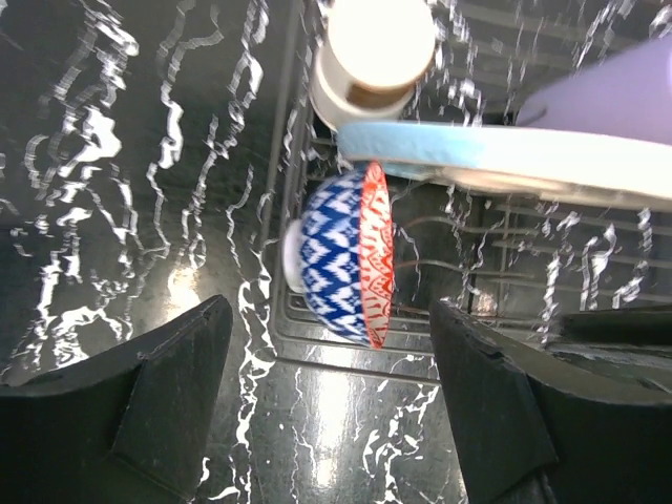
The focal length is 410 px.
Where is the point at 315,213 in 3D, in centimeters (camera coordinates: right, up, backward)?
(-1.2, 2.3, -22.6)

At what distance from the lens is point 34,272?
12.01 inches

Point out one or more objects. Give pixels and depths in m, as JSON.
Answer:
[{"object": "bowl", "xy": [352, 258], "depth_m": 0.205}]

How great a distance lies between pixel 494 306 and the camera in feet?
1.180

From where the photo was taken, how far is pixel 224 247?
326 mm

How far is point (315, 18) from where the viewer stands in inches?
13.44

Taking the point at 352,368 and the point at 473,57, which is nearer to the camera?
the point at 352,368

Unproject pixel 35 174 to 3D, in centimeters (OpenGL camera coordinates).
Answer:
(-22.9, 6.1, -30.7)

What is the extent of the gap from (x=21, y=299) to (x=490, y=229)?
381 mm

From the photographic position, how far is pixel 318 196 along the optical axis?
0.762ft

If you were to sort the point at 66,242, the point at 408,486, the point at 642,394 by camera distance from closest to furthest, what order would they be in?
the point at 642,394, the point at 66,242, the point at 408,486

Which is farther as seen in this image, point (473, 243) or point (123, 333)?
point (473, 243)

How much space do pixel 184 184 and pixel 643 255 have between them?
1.375ft

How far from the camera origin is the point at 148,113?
0.320m

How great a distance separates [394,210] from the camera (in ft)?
1.142

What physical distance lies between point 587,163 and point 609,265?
0.926ft

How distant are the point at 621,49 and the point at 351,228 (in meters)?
0.365

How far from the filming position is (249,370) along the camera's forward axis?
328 millimetres
